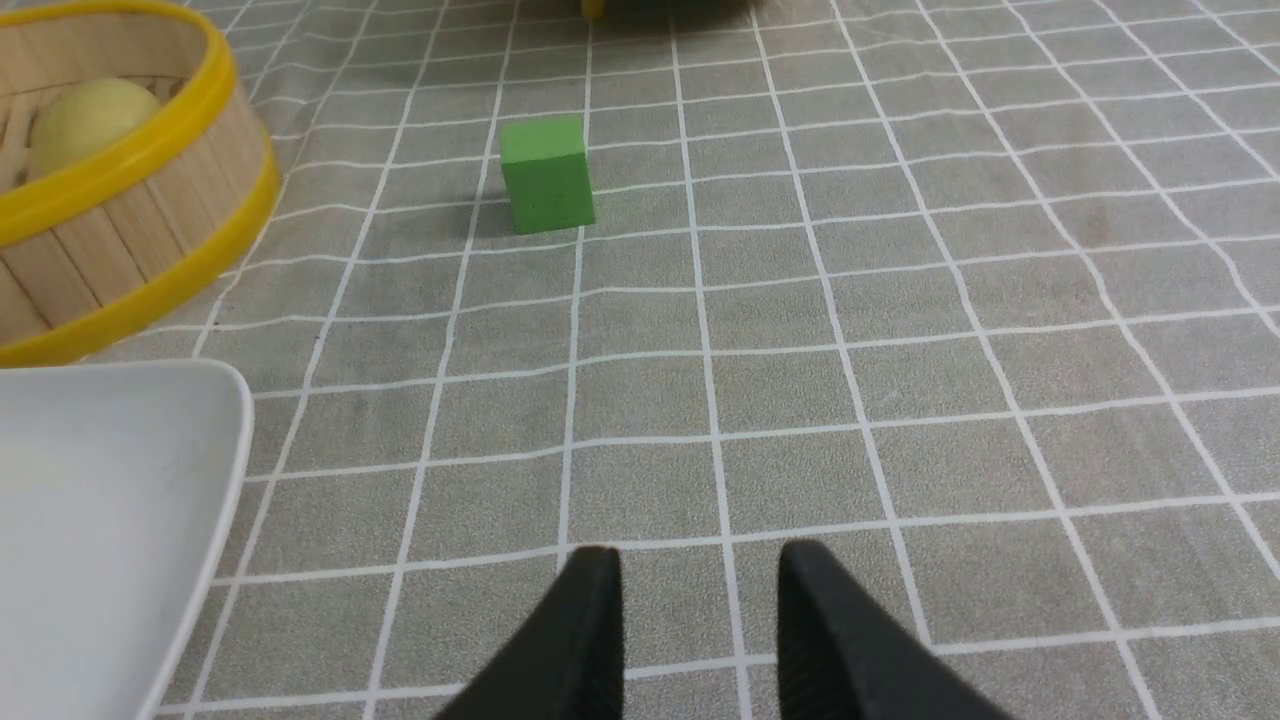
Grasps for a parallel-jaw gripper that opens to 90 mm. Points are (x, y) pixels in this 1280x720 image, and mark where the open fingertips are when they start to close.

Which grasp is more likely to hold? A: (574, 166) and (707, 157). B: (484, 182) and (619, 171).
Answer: B

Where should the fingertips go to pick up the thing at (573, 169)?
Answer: [[487, 201], [614, 183]]

